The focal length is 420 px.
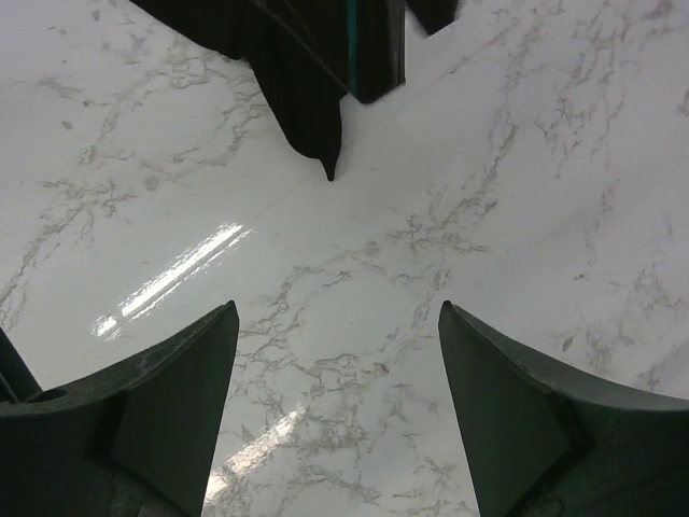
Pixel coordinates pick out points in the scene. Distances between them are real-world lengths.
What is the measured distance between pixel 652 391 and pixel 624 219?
14.0 cm

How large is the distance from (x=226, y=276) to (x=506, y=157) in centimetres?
25.4

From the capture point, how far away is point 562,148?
0.355m

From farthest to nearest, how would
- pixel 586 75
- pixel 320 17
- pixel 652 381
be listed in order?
pixel 586 75, pixel 652 381, pixel 320 17

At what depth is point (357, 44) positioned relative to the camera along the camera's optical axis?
94 millimetres

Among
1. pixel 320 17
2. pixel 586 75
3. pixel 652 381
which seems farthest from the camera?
pixel 586 75

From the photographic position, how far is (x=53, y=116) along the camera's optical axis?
0.362 meters

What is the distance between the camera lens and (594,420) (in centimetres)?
5.9

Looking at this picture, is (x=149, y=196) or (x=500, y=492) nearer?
(x=500, y=492)

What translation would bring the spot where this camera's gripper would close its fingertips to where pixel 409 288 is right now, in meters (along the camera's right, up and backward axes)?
(0.056, -0.002, -0.193)

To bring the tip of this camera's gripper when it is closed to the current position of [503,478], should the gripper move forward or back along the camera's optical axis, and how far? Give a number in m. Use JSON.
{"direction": "back", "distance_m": 0.056}

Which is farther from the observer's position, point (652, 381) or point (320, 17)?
point (652, 381)

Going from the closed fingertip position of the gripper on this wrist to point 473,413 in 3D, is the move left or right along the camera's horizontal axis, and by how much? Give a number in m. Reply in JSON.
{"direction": "right", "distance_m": 0.037}

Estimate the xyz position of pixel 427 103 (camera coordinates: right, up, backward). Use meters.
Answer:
(0.073, 0.134, -0.361)

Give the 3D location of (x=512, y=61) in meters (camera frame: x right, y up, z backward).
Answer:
(0.149, 0.173, -0.365)

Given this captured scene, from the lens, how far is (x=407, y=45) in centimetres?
36.7

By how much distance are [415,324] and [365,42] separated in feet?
0.889

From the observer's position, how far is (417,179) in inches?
13.89

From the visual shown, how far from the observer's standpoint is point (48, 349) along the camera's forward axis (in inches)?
13.34

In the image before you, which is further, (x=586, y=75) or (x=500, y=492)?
(x=586, y=75)

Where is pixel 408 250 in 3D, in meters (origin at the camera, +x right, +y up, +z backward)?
(0.054, 0.007, -0.346)

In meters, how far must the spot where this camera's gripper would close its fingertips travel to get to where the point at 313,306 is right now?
0.194

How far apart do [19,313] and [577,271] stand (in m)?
0.460

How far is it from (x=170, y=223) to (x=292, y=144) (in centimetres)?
12.1

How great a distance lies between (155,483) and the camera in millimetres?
86

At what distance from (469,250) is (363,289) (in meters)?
0.093

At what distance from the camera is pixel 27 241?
35.0cm
